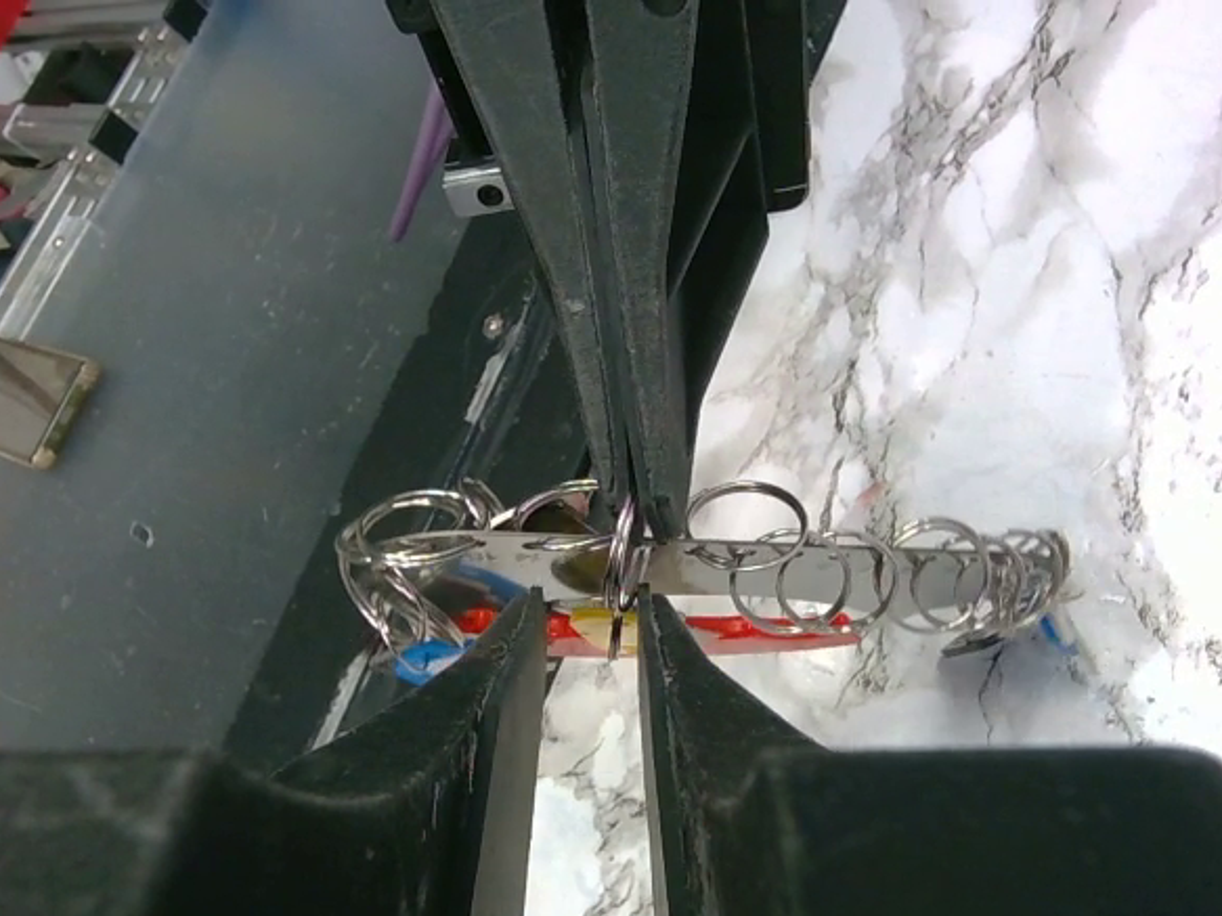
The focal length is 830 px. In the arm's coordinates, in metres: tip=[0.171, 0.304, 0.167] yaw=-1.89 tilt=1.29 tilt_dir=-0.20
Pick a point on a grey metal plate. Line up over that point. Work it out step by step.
Grey metal plate: pixel (179, 420)
Where the gripper would land: (602, 622)
Gap right in the image ≈ -0.350 m
Gap up in the image ≈ 0.198 m
Image right, in the arm's axes = (cos(yaw), sin(yaw)) = (cos(-1.89), sin(-1.89)) = (-0.314, -0.949)
Image up, in the arm's axes = (-sin(yaw), cos(yaw)) = (0.949, -0.314)
Move = gap right × image right + gap up × image up = -0.350 × (-0.314, -0.949) + 0.198 × (0.949, -0.314) = (0.298, 0.270) m
New position = tip + move = (0.171, 0.304) + (0.298, 0.270) = (0.469, 0.574) m
Length of the move = √(0.298² + 0.270²) = 0.402 m
Lined up before moving (within 0.02 m)? 0.402 ≥ 0.02, so no
